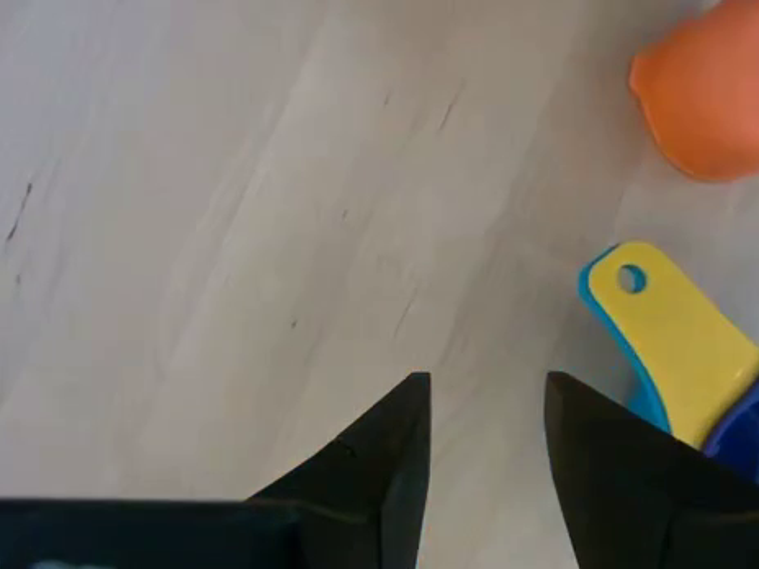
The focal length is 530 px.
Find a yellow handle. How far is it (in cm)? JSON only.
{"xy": [702, 360], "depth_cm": 17.3}
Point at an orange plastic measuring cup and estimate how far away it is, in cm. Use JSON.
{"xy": [738, 82], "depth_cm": 19.2}
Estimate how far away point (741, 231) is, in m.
0.237
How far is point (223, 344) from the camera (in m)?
0.197
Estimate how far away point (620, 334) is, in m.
0.173
